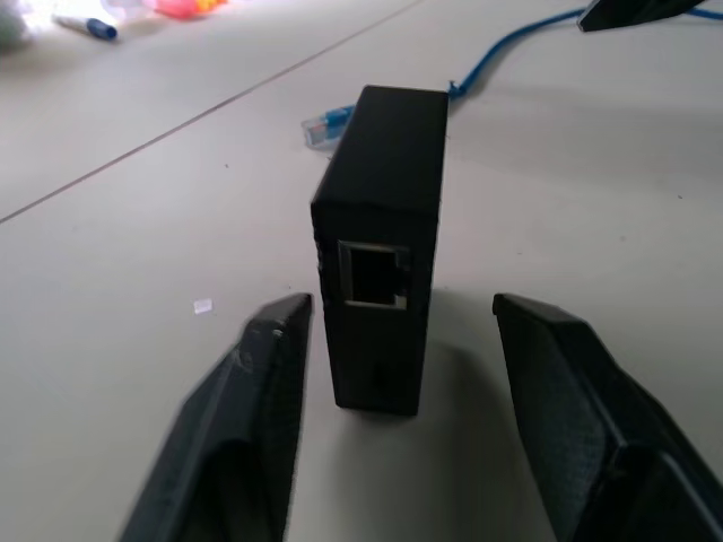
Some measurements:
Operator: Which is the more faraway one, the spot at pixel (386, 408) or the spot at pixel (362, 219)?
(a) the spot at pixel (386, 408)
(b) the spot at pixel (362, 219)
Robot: a
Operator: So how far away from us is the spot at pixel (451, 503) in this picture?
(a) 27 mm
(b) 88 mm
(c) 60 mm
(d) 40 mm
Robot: b
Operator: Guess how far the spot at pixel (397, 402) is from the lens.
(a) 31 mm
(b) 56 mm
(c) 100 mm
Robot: c
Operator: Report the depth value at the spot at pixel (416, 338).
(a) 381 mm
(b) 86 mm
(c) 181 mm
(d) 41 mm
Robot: b
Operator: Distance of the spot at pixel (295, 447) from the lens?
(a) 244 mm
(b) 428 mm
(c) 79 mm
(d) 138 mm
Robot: c
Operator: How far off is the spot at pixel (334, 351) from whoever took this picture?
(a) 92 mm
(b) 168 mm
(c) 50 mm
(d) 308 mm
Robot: a
